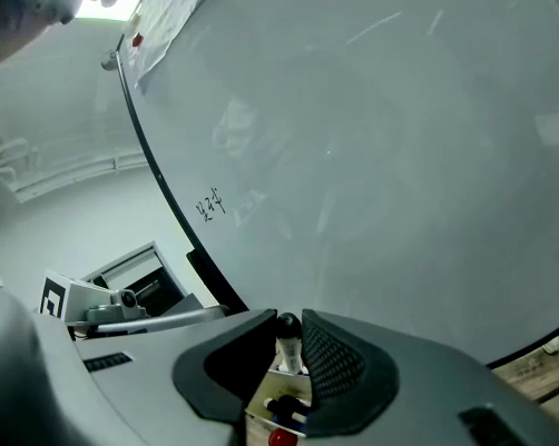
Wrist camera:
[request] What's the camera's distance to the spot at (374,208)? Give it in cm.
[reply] ~10.4 cm.
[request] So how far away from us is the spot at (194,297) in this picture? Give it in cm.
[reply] ~170.1 cm.
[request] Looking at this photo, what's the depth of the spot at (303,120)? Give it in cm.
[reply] ~10.7 cm.
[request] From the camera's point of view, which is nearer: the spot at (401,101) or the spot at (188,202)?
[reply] The spot at (401,101).
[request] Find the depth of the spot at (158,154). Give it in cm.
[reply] ~20.4 cm.
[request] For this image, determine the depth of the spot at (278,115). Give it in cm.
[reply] ~11.4 cm.
